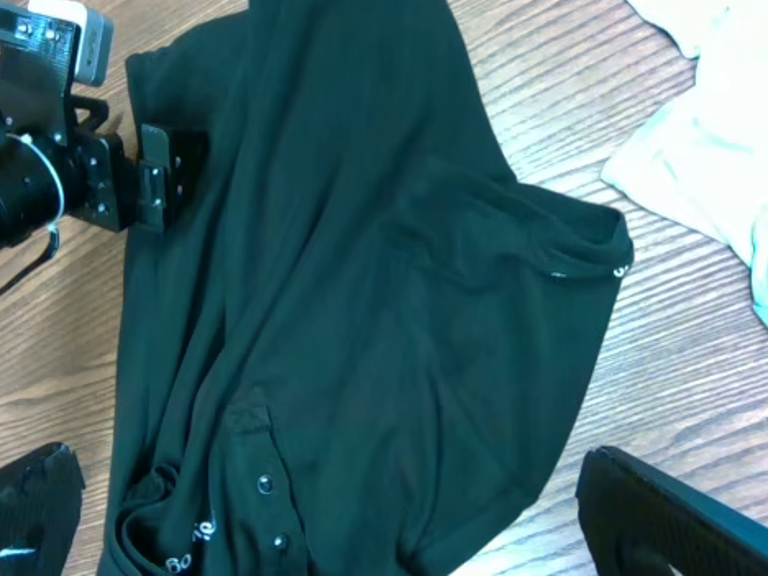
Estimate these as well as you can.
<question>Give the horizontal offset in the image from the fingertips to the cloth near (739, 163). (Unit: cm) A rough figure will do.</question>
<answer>23 cm right or so.</answer>
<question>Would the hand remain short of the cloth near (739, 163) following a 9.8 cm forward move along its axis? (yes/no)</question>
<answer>yes</answer>
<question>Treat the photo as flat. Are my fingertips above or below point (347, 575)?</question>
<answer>The fingertips appear above point (347, 575) in the photo.</answer>
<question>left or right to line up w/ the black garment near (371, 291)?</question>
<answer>Right, no doubt.</answer>
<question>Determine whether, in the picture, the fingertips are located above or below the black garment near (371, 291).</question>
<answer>In the picture, the fingertips are below the black garment near (371, 291).</answer>
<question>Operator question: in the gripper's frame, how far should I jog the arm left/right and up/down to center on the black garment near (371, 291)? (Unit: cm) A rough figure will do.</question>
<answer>The gripper should go 3 cm right and 8 cm down.</answer>
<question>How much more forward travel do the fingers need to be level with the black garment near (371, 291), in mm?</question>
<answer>About 234 mm.</answer>
